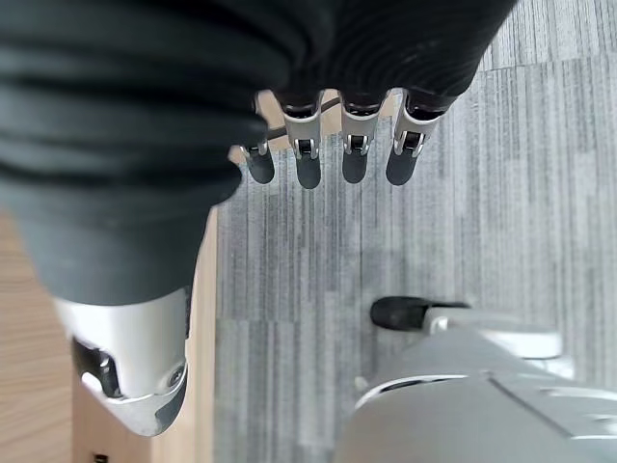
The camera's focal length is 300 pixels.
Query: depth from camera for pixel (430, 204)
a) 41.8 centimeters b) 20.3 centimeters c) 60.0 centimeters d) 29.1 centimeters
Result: c
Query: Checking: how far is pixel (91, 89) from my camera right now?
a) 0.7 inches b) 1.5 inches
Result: b
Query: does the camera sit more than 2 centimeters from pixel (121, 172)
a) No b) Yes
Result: b
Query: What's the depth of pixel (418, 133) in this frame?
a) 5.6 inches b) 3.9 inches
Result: a
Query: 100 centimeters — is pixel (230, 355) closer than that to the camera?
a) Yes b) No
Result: a
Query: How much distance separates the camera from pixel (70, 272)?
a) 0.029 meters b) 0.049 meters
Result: b
